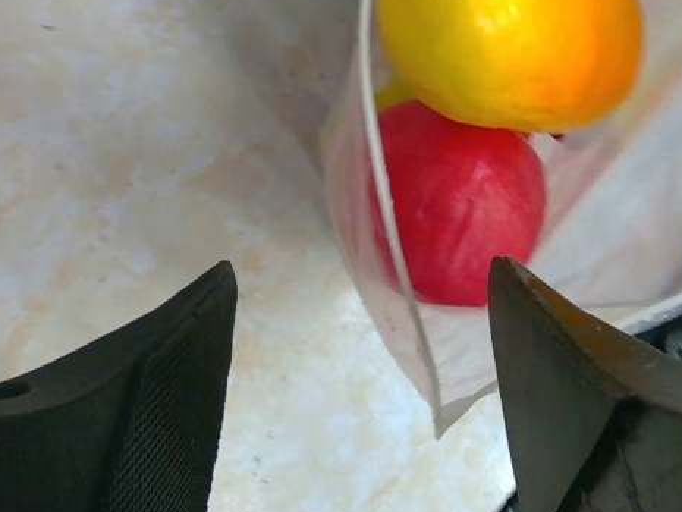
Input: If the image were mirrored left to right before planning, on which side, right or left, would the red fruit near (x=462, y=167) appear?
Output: Left
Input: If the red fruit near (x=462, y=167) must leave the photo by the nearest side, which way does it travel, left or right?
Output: Right
